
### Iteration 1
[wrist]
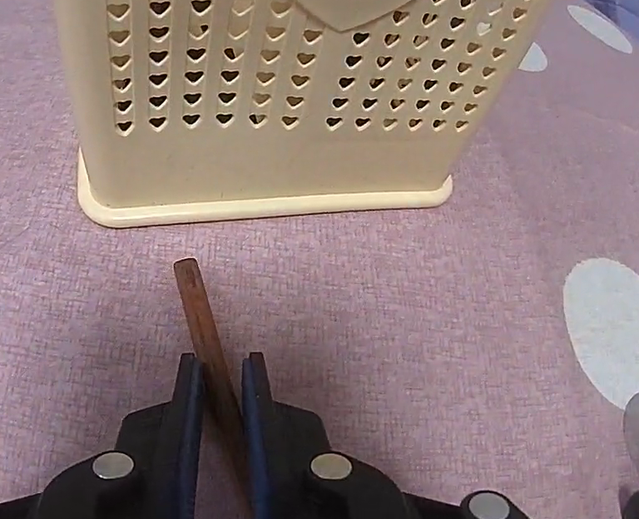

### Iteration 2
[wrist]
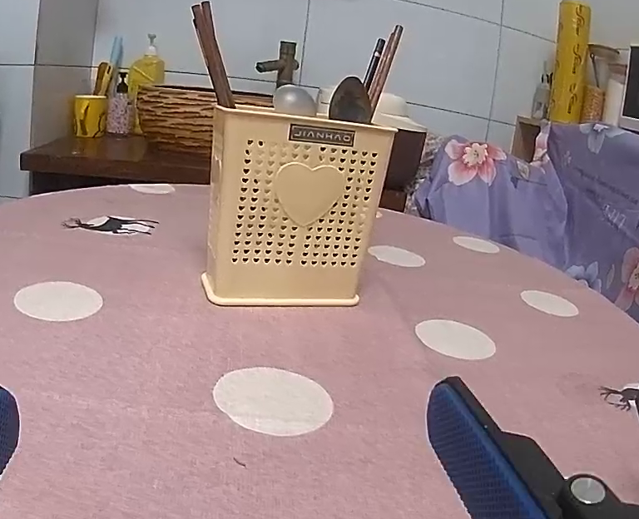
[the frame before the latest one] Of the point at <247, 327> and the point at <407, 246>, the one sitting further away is the point at <407, 246>.
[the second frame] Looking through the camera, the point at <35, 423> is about 22.4 cm away.
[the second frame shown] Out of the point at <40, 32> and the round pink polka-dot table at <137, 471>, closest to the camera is the round pink polka-dot table at <137, 471>.
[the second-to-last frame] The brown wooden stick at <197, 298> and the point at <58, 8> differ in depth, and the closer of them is the point at <58, 8>.
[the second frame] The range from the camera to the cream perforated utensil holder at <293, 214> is 39.6 cm.
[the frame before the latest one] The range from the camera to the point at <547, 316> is 17.0 cm.
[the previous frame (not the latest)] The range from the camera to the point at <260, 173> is 15.1 cm.
